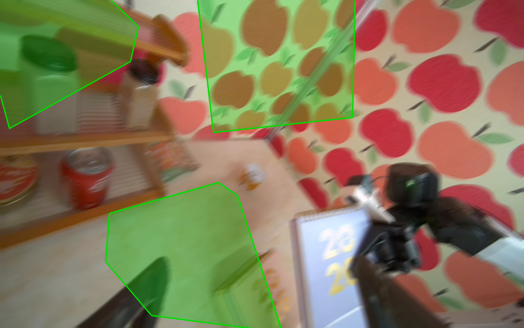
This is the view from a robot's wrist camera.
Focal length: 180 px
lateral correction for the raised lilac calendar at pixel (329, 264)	right
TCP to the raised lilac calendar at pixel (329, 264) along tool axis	0.102 metres
